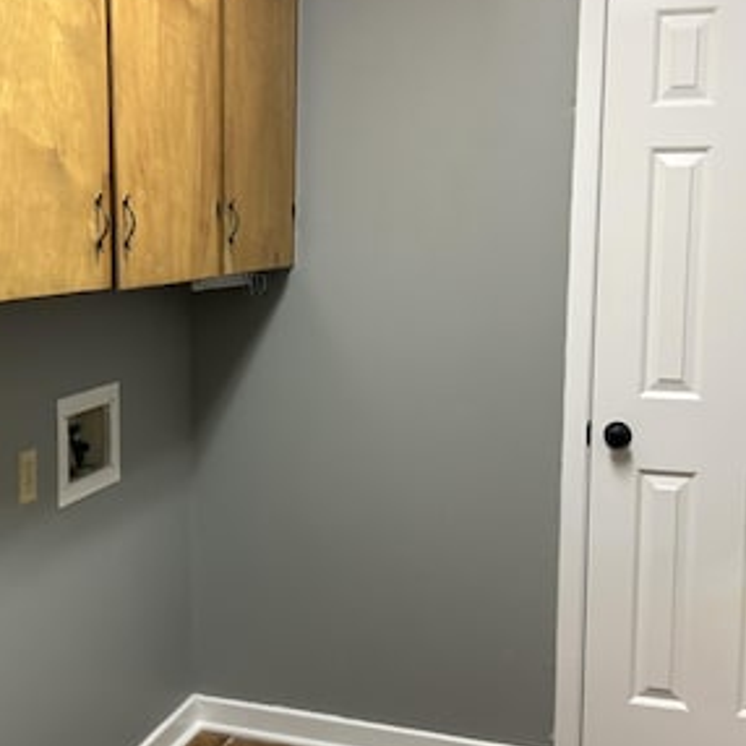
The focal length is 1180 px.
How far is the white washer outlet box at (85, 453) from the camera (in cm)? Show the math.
Opposite edges: (117, 383), (60, 508)
Real span ≈ 31.4 cm
Span in the image = √((117 - 60)² + (508 - 383)²) = 137 px
Distance = focal length × real span / span in the image = 1180 × 31.4 / 137 = 270.5 cm
